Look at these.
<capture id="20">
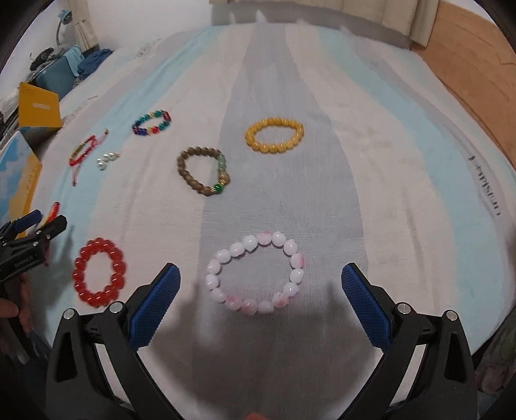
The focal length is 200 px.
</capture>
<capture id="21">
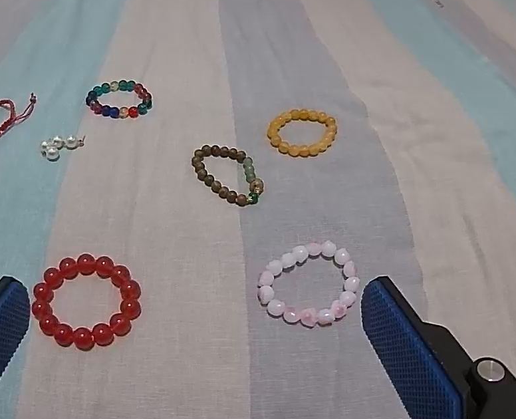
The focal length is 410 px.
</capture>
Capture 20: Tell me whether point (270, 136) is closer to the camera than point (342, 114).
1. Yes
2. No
1.

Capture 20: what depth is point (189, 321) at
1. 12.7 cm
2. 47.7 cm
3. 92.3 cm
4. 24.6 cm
1.

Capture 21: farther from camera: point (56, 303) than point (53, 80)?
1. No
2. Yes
1.

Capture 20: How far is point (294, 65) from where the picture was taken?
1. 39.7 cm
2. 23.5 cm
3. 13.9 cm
1.

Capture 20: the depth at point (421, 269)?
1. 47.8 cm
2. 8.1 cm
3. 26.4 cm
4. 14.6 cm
4.

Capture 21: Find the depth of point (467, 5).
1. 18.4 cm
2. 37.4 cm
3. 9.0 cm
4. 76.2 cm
4.

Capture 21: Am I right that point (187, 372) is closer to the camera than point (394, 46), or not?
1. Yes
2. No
1.

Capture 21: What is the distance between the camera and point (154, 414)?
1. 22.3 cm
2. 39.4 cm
1.

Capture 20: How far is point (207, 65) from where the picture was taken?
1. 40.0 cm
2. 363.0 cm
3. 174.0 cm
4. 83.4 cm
1.

